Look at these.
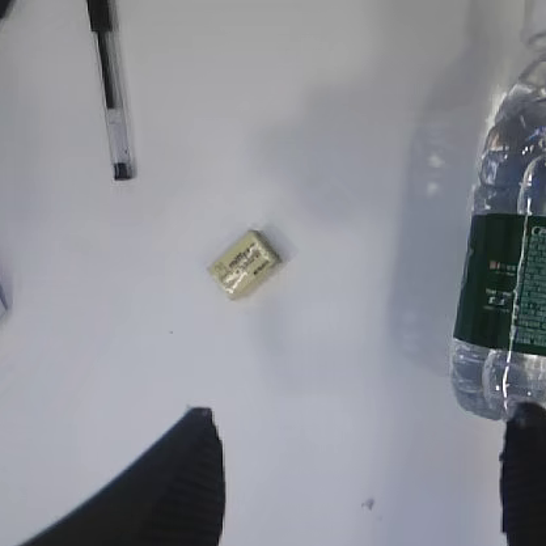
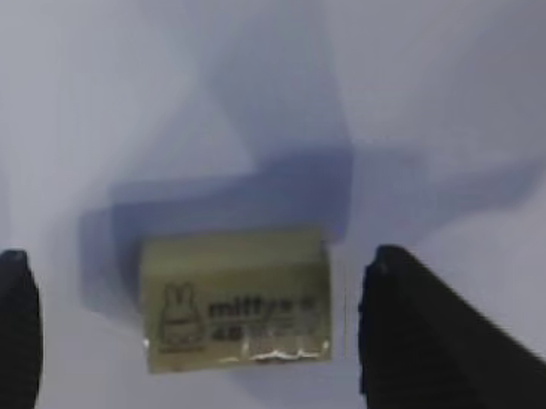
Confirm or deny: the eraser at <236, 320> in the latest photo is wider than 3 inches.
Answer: No.
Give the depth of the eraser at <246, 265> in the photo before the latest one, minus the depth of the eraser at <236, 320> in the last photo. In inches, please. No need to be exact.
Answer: 8
